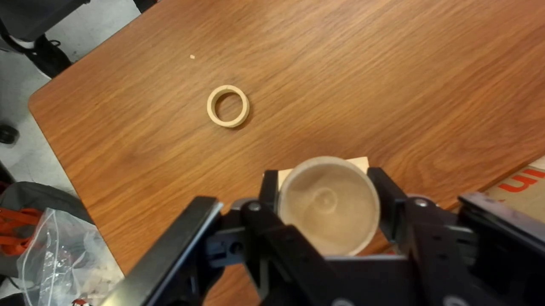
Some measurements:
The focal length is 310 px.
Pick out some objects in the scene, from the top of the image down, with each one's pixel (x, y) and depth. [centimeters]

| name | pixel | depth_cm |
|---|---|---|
| beige tape roll | [219, 91] | 30.3 |
| cardboard box | [523, 191] | 26.9 |
| gray bag | [18, 196] | 95.2 |
| clear plastic bag | [67, 259] | 78.5 |

